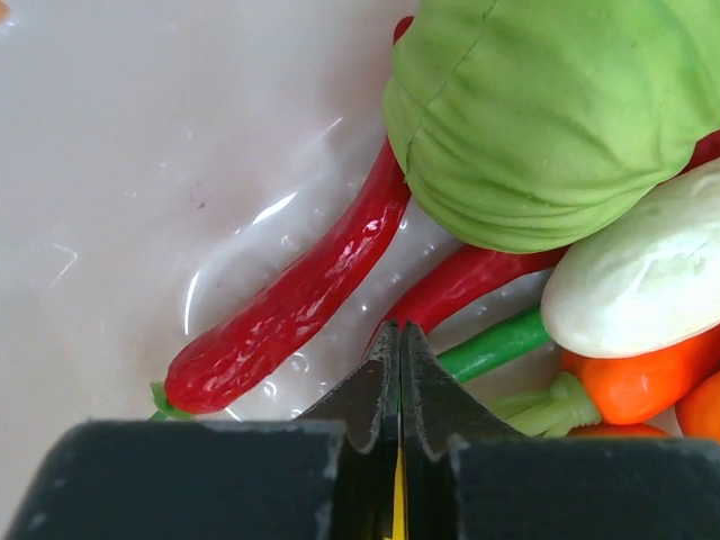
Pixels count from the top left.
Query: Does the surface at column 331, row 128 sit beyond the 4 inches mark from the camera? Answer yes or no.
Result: Yes
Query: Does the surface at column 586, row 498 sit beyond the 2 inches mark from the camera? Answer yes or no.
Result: No
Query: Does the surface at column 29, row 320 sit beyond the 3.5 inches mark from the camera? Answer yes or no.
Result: Yes
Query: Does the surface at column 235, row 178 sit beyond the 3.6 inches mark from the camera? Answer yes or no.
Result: Yes
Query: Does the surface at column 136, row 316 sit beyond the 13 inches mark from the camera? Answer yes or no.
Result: No
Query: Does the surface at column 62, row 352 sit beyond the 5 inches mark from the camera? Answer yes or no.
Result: Yes
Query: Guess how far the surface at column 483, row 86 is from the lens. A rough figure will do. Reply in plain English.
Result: Depth: 4 inches.
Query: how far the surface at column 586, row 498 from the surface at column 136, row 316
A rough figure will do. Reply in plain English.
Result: Just about 8 inches.
